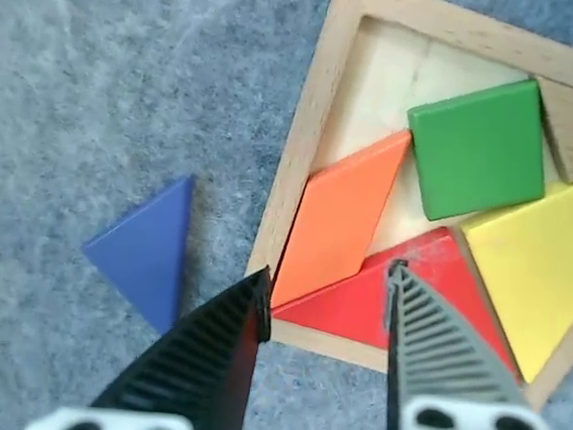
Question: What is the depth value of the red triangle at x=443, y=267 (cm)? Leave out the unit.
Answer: 14.7

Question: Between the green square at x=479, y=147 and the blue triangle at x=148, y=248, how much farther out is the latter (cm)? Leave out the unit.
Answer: 2.1

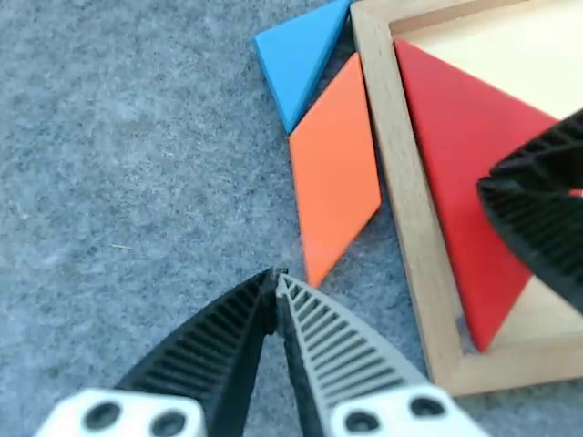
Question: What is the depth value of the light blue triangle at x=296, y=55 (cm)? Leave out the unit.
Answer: 12.8

